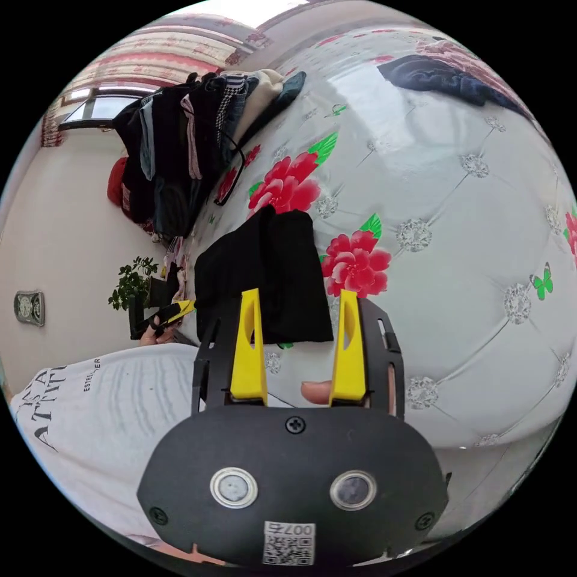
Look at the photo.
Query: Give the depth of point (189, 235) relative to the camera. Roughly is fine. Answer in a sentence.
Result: In this image, the depth of point (189, 235) is roughly 833 mm.
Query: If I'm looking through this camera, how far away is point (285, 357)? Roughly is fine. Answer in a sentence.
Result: Relative to the camera, point (285, 357) sits at a depth of 234 mm.
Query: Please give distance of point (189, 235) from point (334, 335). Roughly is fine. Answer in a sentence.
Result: The distance separating point (189, 235) and point (334, 335) is roughly 967 mm.
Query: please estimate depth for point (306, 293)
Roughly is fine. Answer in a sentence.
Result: In this image, the depth of point (306, 293) is roughly 203 mm.
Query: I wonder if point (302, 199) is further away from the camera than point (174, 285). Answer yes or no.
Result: no
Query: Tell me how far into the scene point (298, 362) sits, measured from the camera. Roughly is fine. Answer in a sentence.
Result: In this image, the depth of point (298, 362) is roughly 218 mm.
